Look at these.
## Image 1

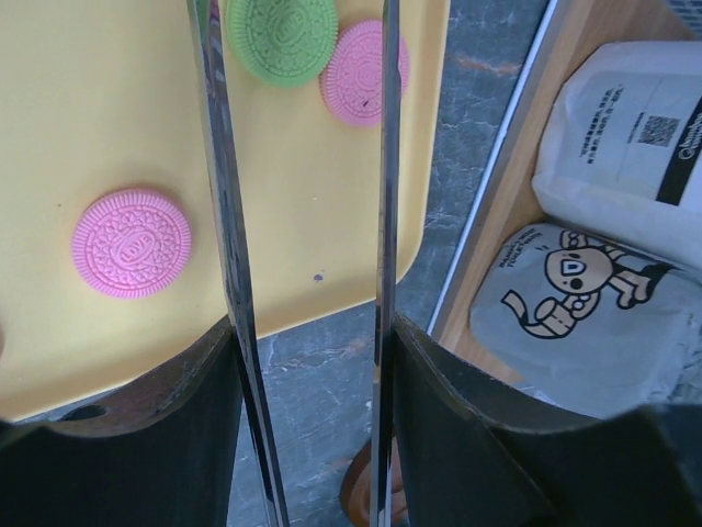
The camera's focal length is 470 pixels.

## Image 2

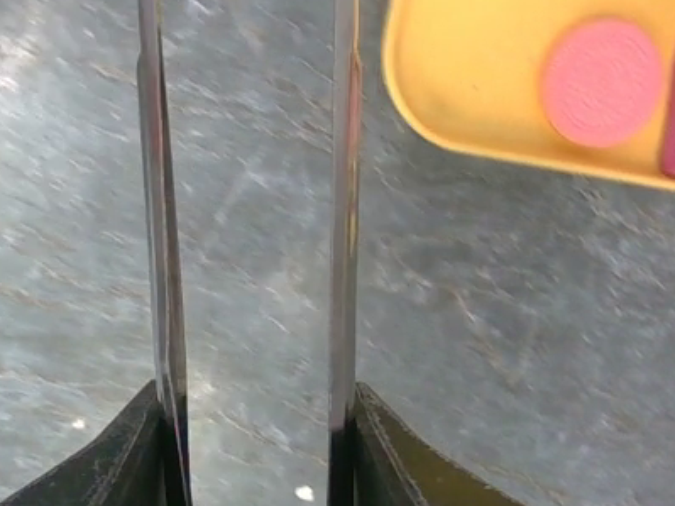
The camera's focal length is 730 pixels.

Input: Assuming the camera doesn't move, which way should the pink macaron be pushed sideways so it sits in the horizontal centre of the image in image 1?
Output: right
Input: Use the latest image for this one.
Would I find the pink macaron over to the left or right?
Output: right
